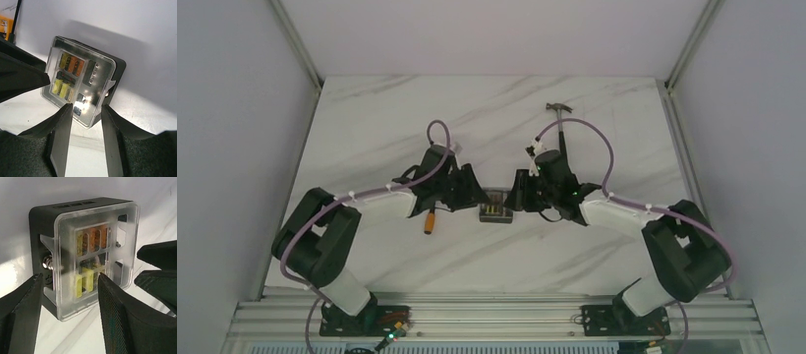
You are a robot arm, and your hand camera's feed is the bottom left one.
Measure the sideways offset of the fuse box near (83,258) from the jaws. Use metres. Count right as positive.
0.016
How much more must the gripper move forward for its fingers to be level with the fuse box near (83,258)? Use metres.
0.017
